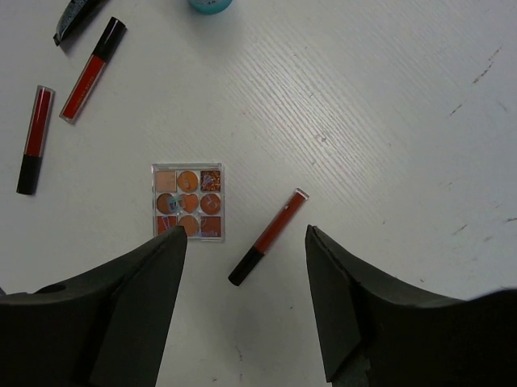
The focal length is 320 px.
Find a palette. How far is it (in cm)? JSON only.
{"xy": [187, 189], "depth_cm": 29.1}
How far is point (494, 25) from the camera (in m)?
0.263
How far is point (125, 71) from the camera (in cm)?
29.3
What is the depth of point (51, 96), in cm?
29.8
